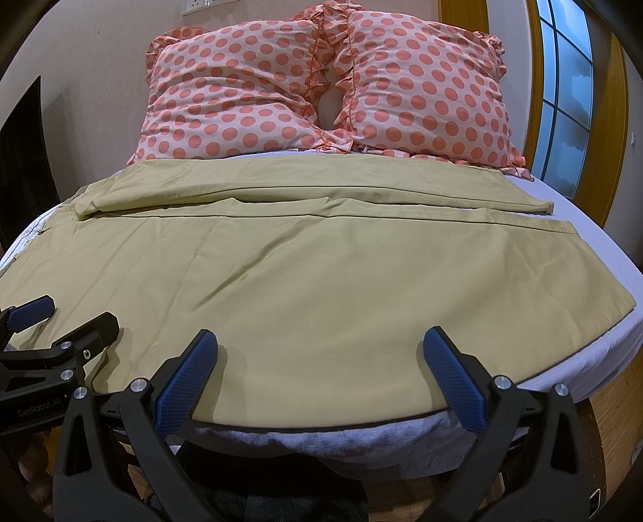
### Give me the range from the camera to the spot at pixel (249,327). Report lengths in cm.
12.7 cm

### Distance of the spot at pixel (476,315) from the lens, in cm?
12.9 cm

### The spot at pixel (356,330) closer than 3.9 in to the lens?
No

